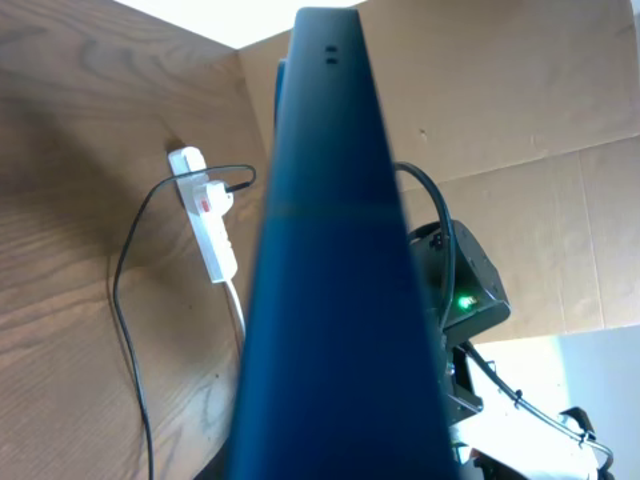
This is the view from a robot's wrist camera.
The spot at [183, 371] is how far from the camera? Reply in plain English.
=> In camera coordinates, the spot at [183, 371] has a depth of 547 millimetres.
What depth does the camera see the spot at [447, 38] at? Reply in plain English.
=> The spot at [447, 38] appears at a camera distance of 868 millimetres.
Which would the camera see as farther away: the spot at [202, 59] or the spot at [88, 138]? Reply in plain English.
=> When the spot at [202, 59] and the spot at [88, 138] are compared by camera distance, the farther is the spot at [202, 59].
depth of the spot at [518, 22]
Reply in plain English.
=> Seen from the camera, the spot at [518, 22] lies at a depth of 828 millimetres.
Say the depth of the spot at [194, 83]. Reply in plain English.
=> The distance between the lens and the spot at [194, 83] is 752 millimetres.
